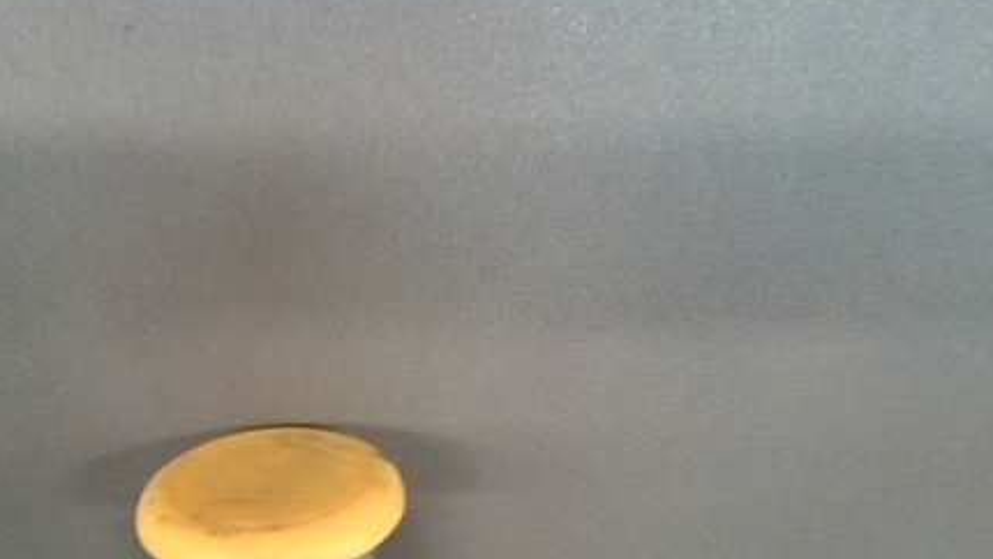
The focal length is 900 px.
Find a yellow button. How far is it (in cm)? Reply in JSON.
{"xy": [259, 513], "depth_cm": 12.2}
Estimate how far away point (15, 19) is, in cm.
12.5
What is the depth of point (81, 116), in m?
0.13
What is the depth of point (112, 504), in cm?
15.0
